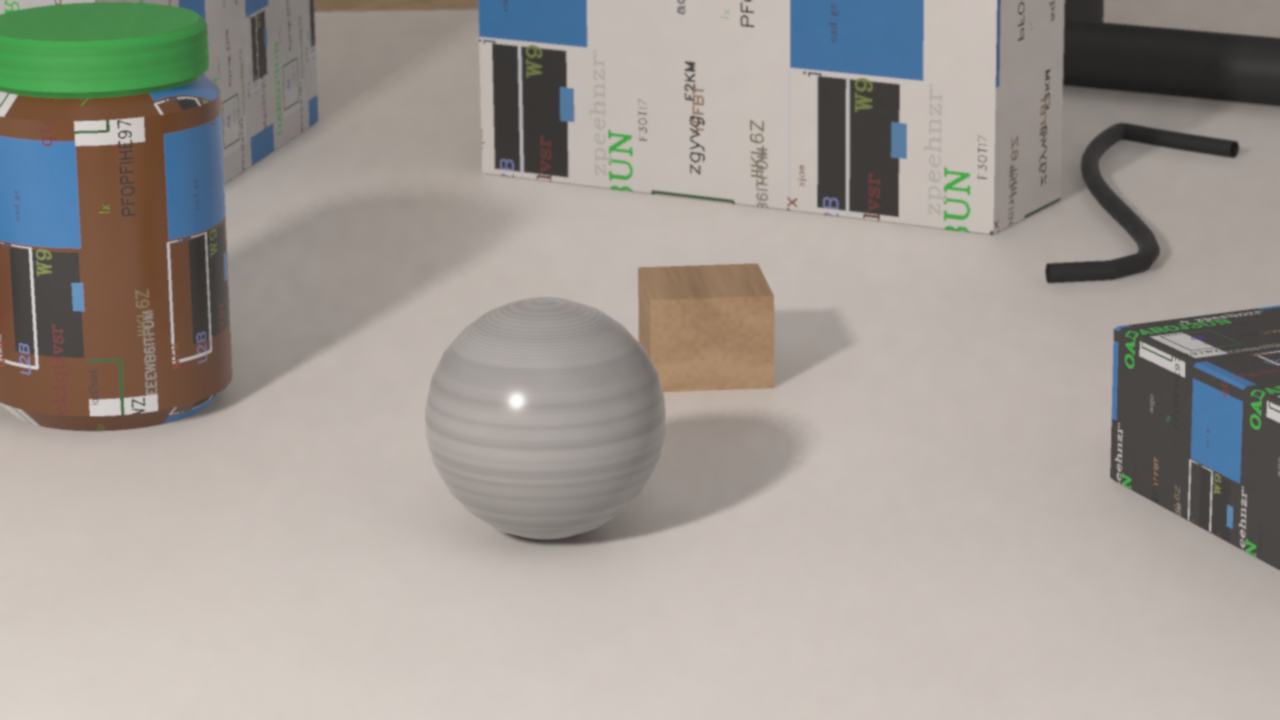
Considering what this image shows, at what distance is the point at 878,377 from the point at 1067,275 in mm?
117

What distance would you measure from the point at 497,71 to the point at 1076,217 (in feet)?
0.671

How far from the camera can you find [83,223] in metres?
0.951

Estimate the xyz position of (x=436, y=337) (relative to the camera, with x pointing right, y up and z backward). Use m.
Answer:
(-0.059, 0.006, -1.059)

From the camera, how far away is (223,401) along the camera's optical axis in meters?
0.998

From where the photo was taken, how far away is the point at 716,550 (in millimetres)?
872

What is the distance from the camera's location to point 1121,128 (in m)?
1.297

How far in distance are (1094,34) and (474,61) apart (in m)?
0.249

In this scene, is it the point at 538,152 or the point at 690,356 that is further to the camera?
the point at 538,152

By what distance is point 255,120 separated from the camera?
127.7 centimetres

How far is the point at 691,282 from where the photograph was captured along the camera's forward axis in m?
1.012

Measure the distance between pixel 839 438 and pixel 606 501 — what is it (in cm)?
11.4

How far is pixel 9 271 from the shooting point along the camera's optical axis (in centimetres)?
96.2

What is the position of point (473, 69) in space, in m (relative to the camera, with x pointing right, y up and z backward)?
(-0.065, 0.114, -1.440)

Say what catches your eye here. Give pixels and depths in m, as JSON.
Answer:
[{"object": "ball", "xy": [545, 418], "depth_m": 0.849}, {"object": "block", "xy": [707, 326], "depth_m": 0.998}]

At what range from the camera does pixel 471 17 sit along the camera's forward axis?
1.548 meters

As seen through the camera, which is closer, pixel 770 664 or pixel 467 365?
pixel 770 664

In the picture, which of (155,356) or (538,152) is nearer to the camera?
(155,356)
